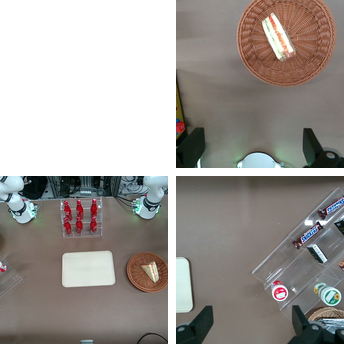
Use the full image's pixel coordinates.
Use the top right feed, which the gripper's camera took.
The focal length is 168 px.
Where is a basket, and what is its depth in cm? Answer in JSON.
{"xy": [311, 55], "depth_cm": 54.5}
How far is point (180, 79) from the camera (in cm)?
62.1
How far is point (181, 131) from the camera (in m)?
0.63
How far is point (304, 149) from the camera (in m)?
0.14
